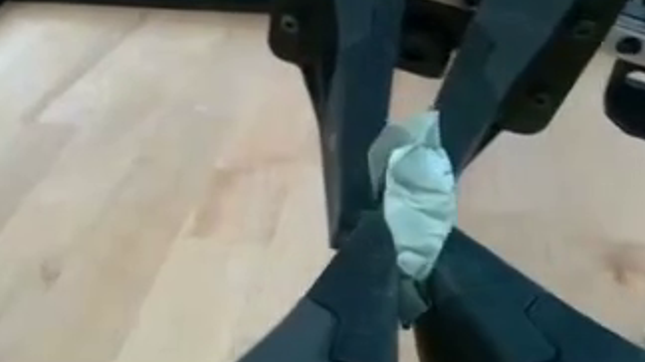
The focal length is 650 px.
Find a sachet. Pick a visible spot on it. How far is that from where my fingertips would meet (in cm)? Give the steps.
Where the fingertips would meet: at (395, 232), depth ≈ 11.0 cm
Sachet: at (409, 255), depth ≈ 9.1 cm
Forward = object depth − fingertip depth = 9.1 − 11.0 = -1.9 cm
Right of the fingertips ≈ 0.0 cm
Down from the fingertips ≈ 0.0 cm
Distance = √(forward² + right² + down²) = √((-1.9)² + 0.0² + 0.0²) = 1.9 cm
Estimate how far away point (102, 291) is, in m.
0.29
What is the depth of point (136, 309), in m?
0.29
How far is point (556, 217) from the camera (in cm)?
31.9
